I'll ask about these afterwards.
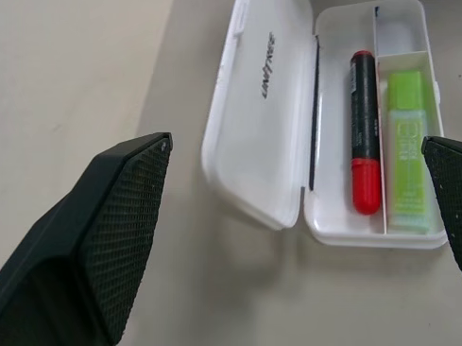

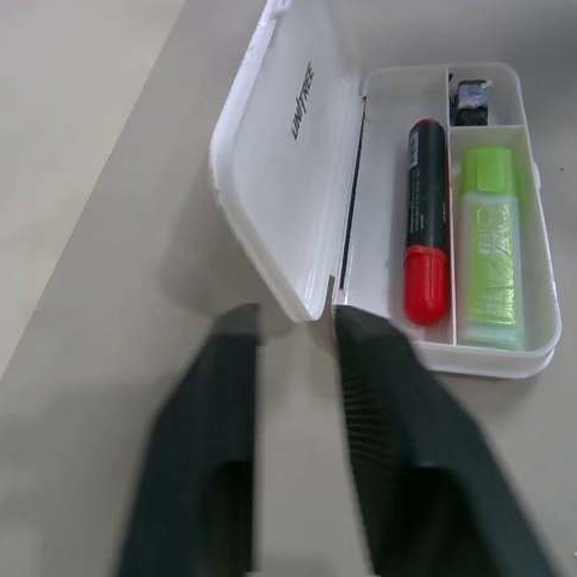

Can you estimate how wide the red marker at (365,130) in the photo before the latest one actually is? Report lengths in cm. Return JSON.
{"value_cm": 1.7}

